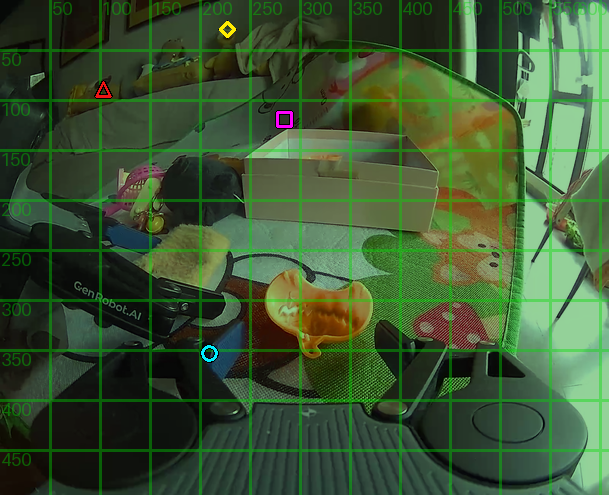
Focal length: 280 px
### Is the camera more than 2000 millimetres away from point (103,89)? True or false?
false

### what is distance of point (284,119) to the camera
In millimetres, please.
about 706 millimetres

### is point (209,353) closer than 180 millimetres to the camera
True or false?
true

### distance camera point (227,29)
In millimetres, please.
about 1022 millimetres

